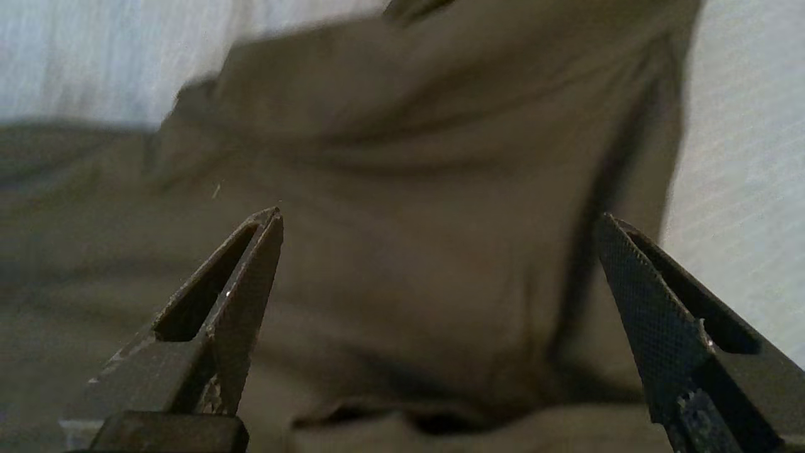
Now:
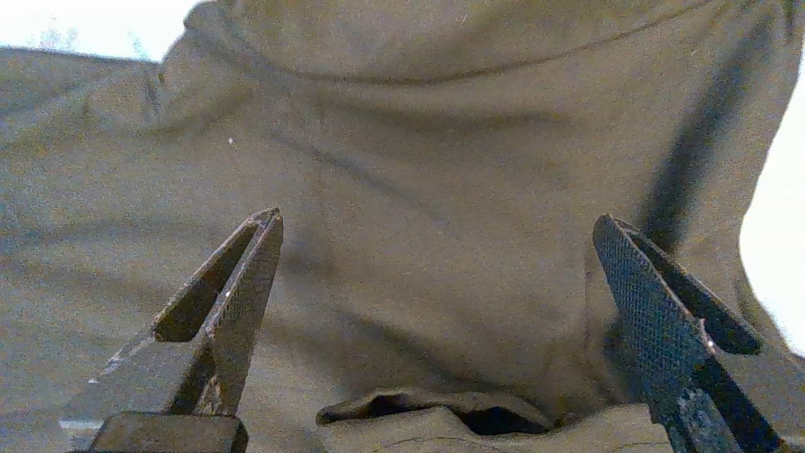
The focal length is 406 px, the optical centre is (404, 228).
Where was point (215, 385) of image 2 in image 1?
on the gripper
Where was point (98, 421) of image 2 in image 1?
on the gripper
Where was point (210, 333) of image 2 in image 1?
on the gripper
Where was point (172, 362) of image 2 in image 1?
on the gripper
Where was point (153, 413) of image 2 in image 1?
on the gripper
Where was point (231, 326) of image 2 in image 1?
on the gripper
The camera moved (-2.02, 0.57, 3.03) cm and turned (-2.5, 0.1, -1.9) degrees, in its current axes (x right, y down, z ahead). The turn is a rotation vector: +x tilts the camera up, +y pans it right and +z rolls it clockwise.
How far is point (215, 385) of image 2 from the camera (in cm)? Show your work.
Match in image 1: it moves with the camera, so can't triangulate
Depth by eye ≈ 7.4 cm
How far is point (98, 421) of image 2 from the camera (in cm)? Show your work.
Match in image 1: it moves with the camera, so can't triangulate
Depth by eye ≈ 5.6 cm
